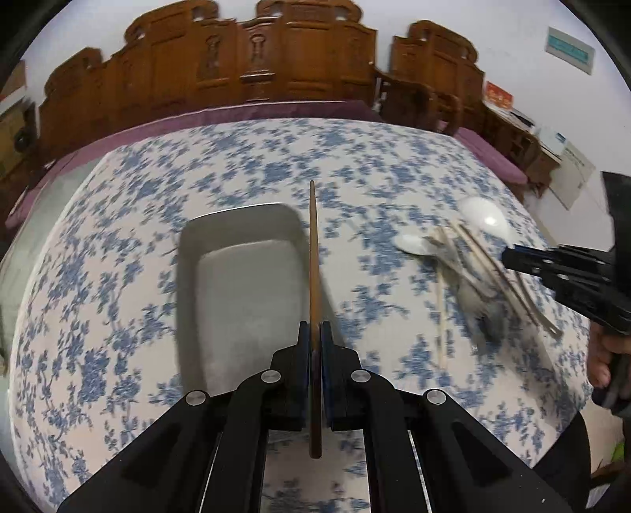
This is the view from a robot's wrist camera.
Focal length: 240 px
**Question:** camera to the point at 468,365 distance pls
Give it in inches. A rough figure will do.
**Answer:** 8in

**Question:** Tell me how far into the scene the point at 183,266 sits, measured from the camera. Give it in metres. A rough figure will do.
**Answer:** 0.20m

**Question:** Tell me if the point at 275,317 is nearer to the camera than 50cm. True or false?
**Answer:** True

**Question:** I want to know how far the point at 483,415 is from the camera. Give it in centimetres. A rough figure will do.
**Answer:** 17cm

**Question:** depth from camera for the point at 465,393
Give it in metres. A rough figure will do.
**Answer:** 0.19m

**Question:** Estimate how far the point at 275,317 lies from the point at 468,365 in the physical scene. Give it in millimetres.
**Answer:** 211mm

